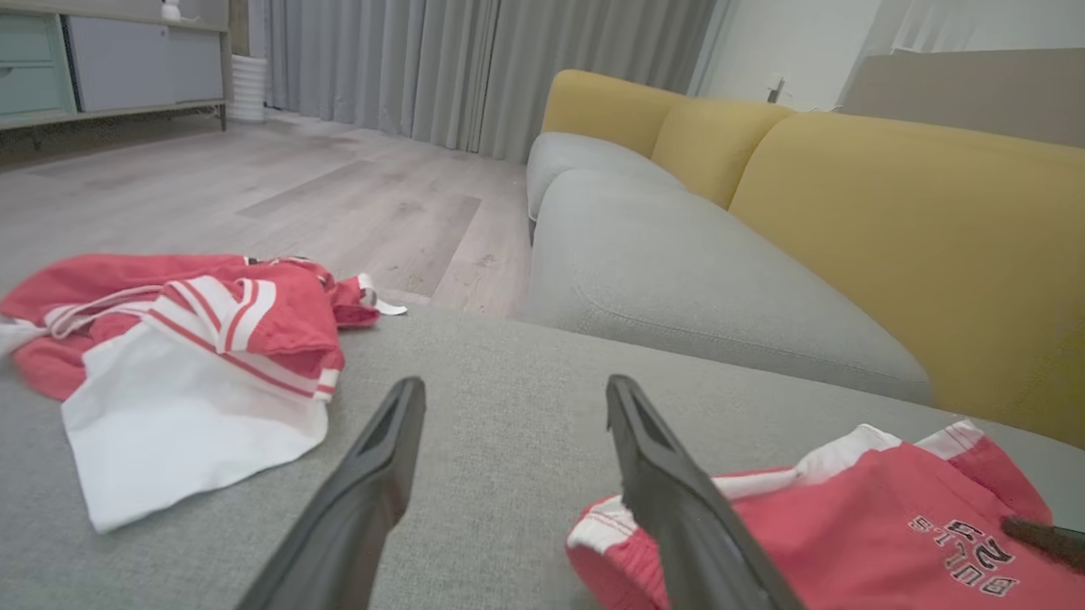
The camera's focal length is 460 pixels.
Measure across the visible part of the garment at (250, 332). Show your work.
Physical size ≈ 20.6 cm
Endpoints: (62, 404), (370, 287)
Size in the image = √((370 - 62)² + (404 - 287)²) = 329 px
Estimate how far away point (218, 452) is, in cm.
21.9
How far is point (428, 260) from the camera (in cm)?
147.3
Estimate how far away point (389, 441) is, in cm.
8.4
